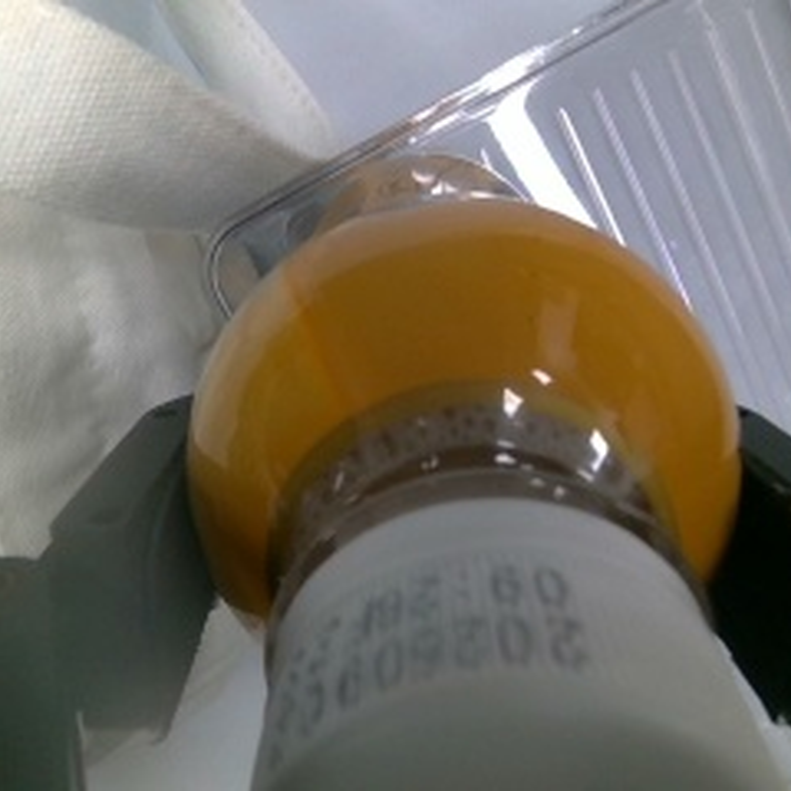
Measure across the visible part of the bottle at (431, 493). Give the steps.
Real size ≈ 6.1 cm
Opposite edges: (198, 522), (735, 457)
Size in pixels = √((735 - 198)² + (522 - 457)²) = 541 px
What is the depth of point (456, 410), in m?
0.067
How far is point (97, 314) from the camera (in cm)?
13.9
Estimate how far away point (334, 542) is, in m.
0.061
